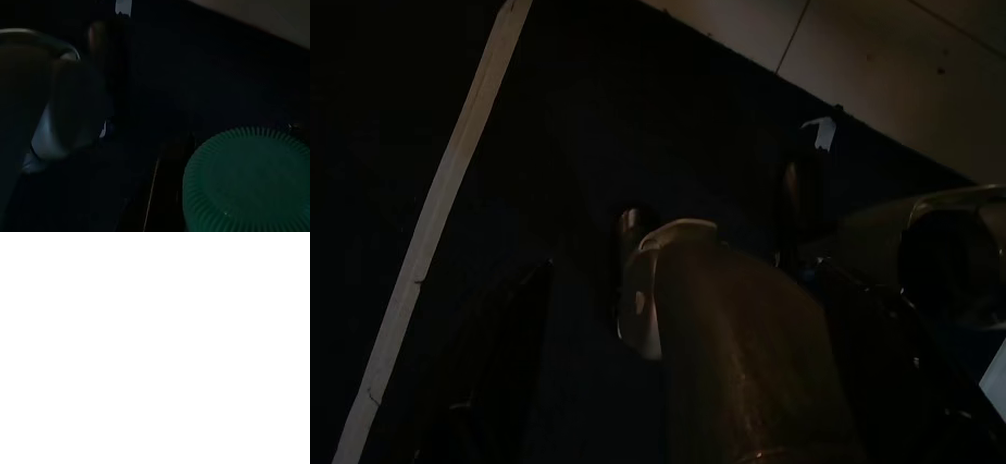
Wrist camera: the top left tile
The green cap at (257, 206) is at a depth of 0.063 m.
The spot at (244, 205) has a depth from the camera of 0.063 m.
In this image, the depth of the spot at (182, 63) is roughly 0.617 m.
The scene depth at the spot at (248, 175) is 0.067 m.
Looking at the spot at (74, 52) and the spot at (247, 165), the camera sits closer to the spot at (247, 165).
